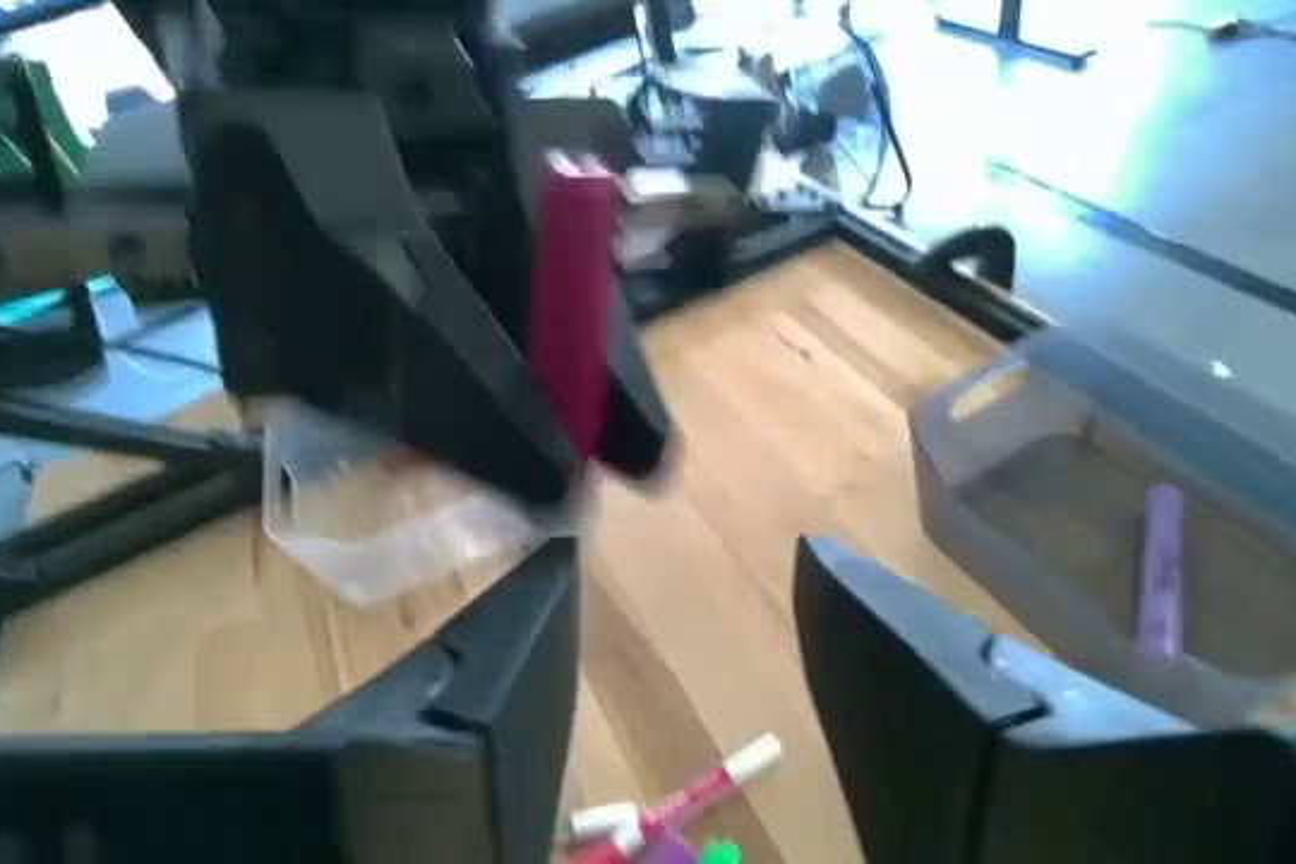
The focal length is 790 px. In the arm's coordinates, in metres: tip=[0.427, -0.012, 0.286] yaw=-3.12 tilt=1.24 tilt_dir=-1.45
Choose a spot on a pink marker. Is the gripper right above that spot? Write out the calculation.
Pink marker: pixel (632, 826)
Spot straight below the gripper: below the image
Gap right in the image: about -0.080 m
Gap up in the image: about 0.086 m
Image right, in the arm's axes = (cos(yaw), sin(yaw)) = (cos(-3.12), sin(-3.12)) = (-1.000, -0.022)
Image up, in the arm's axes = (-sin(yaw), cos(yaw)) = (0.022, -1.000)
Move = gap right * image right + gap up * image up = -0.080 * (-1.000, -0.022) + 0.086 * (0.022, -1.000) = (0.082, -0.084) m
New position = tip + move = (0.427, -0.012) + (0.082, -0.084) = (0.509, -0.096) m
Length of the move = sqrt(0.082^2 + (-0.084)^2) = 0.117 m
Lined up (within 0.02 m)? 0.117 >= 0.02, so no
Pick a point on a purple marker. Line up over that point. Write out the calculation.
Purple marker: pixel (1160, 608)
Spot straight below the gripper: below the image
Gap right in the image: about 0.179 m
Gap up in the image: about 0.156 m
Image right, in the arm's axes = (cos(yaw), sin(yaw)) = (cos(-3.12), sin(-3.12)) = (-1.000, -0.022)
Image up, in the arm's axes = (-sin(yaw), cos(yaw)) = (0.022, -1.000)
Move = gap right * image right + gap up * image up = 0.179 * (-1.000, -0.022) + 0.156 * (0.022, -1.000) = (-0.176, -0.160) m
New position = tip + move = (0.427, -0.012) + (-0.176, -0.160) = (0.251, -0.172) m
Length of the move = sqrt((-0.176)^2 + (-0.160)^2) = 0.238 m
Lined up to begin with (within 0.02 m)? 0.238 >= 0.02, so no
